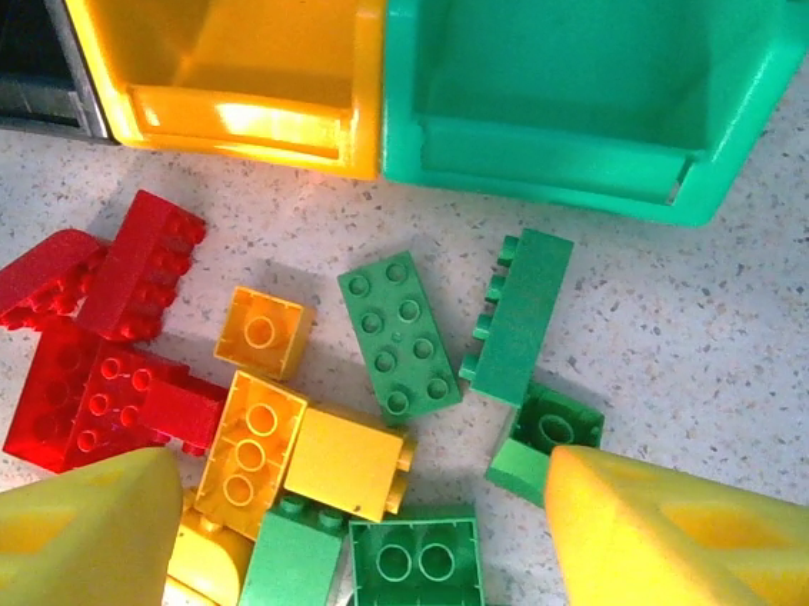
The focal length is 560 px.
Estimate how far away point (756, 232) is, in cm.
22.0
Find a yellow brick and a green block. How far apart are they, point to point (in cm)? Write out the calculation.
Yellow brick: at (349, 462), depth ≈ 20.7 cm
Green block: at (403, 352), depth ≈ 22.1 cm
Gap across the image ≈ 4.4 cm
Depth gap = 22.1 - 20.7 = 1.4 cm
Distance = √(gap across the image² + depth gap²) = √(4.4² + 1.4²) = 4.6 cm
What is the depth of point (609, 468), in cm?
8.0
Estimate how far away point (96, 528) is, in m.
0.066
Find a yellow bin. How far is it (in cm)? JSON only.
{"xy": [229, 33], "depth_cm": 27.5}
